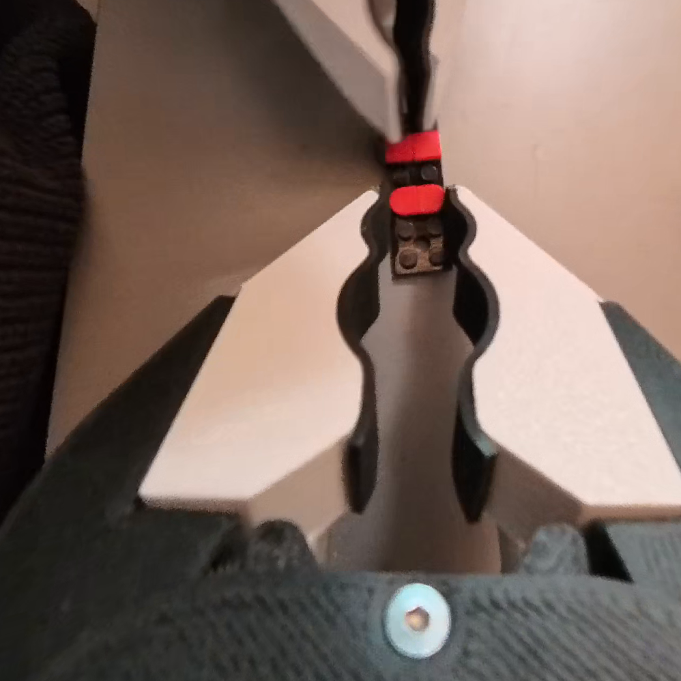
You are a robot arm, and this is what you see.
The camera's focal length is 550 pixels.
Find the difference in distance from the camera, the spot at x=390, y=513 versus the spot at x=300, y=634.
Options: 94 mm | 173 mm
Answer: 94 mm
Could you estimate how far the spot at x=169, y=265 is from the camera?
Options: 341 mm | 725 mm | 161 mm
Answer: 161 mm
the spot at x=336, y=377 or the spot at x=185, y=314 nearer to camera
Options: the spot at x=185, y=314 | the spot at x=336, y=377
Answer: the spot at x=336, y=377
Estimate the distance from the camera to the spot at x=313, y=510.
Options: 37 mm | 76 mm
Answer: 76 mm
What distance separates the spot at x=262, y=437 from the camera?
Options: 138 mm | 77 mm | 250 mm | 451 mm
Answer: 77 mm
dist the spot at x=300, y=634 to the spot at x=336, y=377?
Options: 14 mm | 34 mm | 22 mm
Answer: 34 mm
What is the true 3D distance from the spot at x=169, y=265 to the spot at x=390, y=513?
Options: 153 mm | 89 mm
Answer: 89 mm
